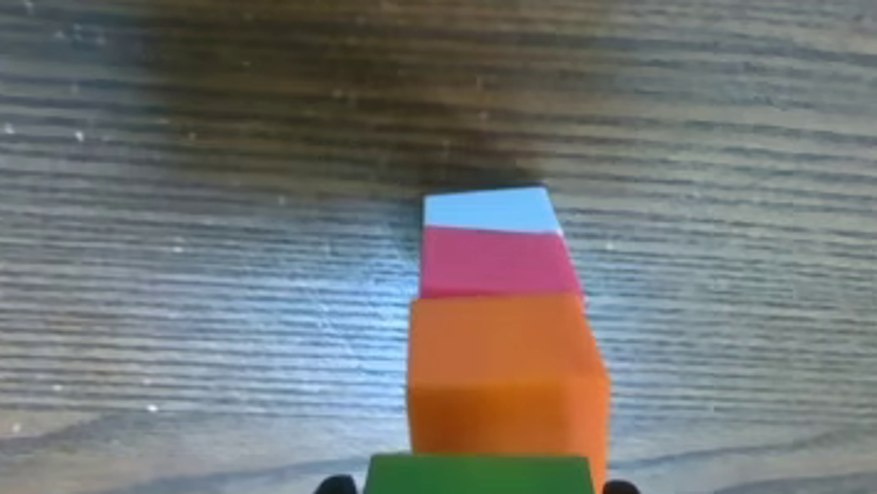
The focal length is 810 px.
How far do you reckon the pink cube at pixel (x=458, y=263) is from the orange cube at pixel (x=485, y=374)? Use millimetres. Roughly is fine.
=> 34mm
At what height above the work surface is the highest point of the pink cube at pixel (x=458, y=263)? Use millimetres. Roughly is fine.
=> 47mm
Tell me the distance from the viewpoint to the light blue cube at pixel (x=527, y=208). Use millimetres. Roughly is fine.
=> 162mm
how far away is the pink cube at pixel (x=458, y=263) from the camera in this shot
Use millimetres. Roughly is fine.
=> 141mm
